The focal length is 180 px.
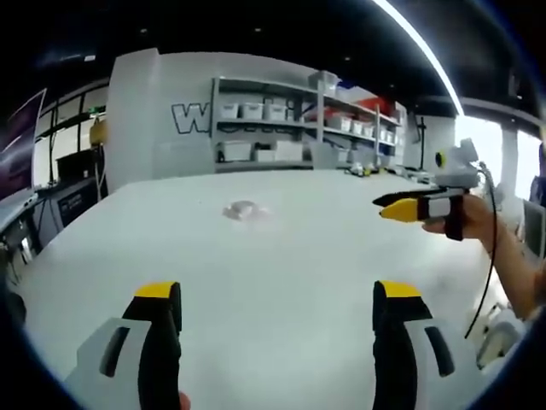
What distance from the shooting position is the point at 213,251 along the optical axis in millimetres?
286

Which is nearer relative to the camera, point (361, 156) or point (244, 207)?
point (244, 207)

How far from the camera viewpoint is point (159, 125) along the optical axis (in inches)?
80.15

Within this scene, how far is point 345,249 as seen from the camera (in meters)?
0.30

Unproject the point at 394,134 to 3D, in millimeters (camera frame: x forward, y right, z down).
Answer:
(3430, 2856, -1701)

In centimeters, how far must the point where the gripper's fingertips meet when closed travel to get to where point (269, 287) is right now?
10.7

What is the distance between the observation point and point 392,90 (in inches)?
118.93

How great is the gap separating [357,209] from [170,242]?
50.3 cm

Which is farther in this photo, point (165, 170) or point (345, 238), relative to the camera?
point (165, 170)

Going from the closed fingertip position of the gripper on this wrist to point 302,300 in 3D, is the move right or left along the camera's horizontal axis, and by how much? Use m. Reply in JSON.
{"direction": "right", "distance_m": 0.034}

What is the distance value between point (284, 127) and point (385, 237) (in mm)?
2912

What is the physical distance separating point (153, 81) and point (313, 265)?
3038 millimetres

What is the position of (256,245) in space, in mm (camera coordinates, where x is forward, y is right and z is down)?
(314, -35, 72)

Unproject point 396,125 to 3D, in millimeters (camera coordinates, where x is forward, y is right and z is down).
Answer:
(3314, 2880, -1916)

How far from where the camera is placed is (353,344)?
0.13 metres

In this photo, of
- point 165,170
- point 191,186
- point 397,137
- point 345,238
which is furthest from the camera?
point 397,137

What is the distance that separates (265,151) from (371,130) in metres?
2.19

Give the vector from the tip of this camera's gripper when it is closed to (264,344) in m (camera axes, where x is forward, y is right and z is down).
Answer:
(0.010, -0.009, 0.083)

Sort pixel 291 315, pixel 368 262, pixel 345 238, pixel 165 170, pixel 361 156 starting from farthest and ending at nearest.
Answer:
pixel 361 156
pixel 165 170
pixel 345 238
pixel 368 262
pixel 291 315

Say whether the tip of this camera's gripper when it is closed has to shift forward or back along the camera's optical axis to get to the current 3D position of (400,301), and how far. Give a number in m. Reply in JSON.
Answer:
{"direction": "back", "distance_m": 0.062}

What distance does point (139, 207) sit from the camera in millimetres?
464

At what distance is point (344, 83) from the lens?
2891 millimetres

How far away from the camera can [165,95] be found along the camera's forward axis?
192.4 cm

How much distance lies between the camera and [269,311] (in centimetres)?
17.7

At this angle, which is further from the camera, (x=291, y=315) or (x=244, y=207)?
(x=244, y=207)

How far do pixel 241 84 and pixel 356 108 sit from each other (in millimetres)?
2022

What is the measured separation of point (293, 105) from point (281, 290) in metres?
3.26
